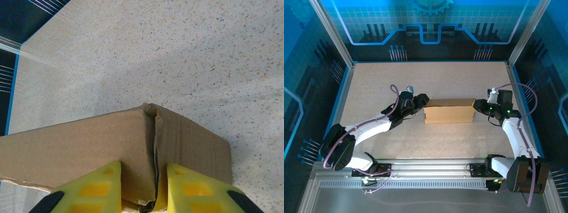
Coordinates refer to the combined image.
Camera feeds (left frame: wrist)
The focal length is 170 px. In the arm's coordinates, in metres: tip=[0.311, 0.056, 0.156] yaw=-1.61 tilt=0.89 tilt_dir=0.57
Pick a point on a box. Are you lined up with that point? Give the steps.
Box: pixel (80, 146)
Where the gripper would land if lowered straight down: (216, 158)
Gap right in the image ≈ -0.047 m
Gap up in the image ≈ 0.015 m
Image right, in the arm's axes = (cos(yaw), sin(yaw)) = (cos(-1.61), sin(-1.61)) = (-0.039, -0.999)
Image up, in the arm's axes = (-sin(yaw), cos(yaw)) = (0.999, -0.039)
Move = gap right · image right + gap up · image up = -0.047 · (-0.039, -0.999) + 0.015 · (0.999, -0.039) = (0.017, 0.046) m
Goal = tip + move = (0.311, 0.056) + (0.017, 0.046) = (0.328, 0.102) m
Distance to move = √(0.017² + 0.046²) = 0.049 m
Lined up (within 0.02 m)? 0.049 ≥ 0.02, so no
